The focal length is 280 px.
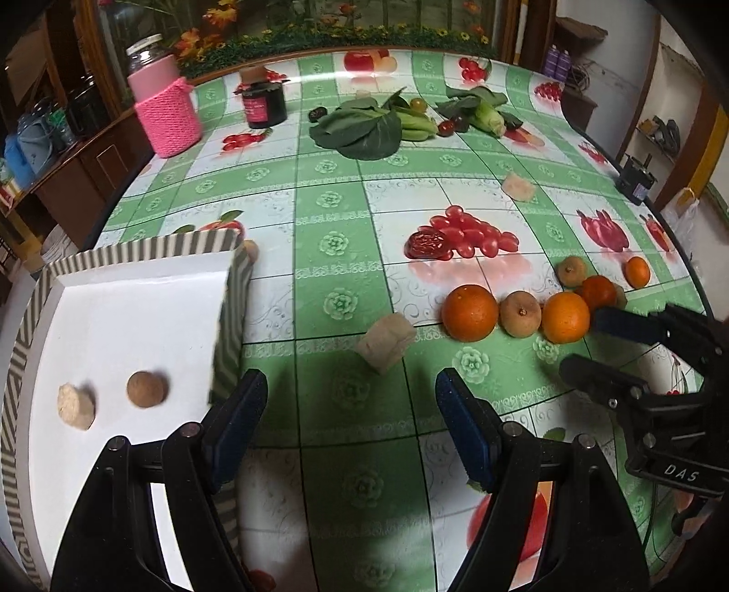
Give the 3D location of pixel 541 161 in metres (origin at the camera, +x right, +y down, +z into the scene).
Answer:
(0.244, -0.175, 0.266)

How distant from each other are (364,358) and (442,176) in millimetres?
190

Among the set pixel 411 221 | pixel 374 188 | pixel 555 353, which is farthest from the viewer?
pixel 374 188

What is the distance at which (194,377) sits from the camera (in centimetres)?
13.9

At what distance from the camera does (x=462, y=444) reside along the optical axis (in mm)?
80

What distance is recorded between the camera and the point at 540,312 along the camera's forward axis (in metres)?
0.135

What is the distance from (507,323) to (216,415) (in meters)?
0.149

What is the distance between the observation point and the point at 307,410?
135 millimetres

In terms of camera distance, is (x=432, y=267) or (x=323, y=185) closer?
(x=432, y=267)

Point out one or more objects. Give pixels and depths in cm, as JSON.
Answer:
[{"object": "striped tray", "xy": [230, 310], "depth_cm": 13.9}, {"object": "pale chunk", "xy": [385, 339], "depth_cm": 12.8}, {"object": "worktop", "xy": [346, 219], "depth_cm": 20.5}, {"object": "brown fruit", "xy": [146, 388], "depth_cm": 11.9}]

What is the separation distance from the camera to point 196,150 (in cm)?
29.7

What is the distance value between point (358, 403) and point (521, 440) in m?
0.087

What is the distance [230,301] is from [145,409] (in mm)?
90

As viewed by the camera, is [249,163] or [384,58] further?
[384,58]

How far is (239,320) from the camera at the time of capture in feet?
0.503

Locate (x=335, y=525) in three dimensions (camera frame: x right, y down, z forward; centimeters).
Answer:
(-0.8, 10.8, 10.1)

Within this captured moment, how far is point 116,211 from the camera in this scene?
0.238m

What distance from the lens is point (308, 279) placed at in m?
0.177
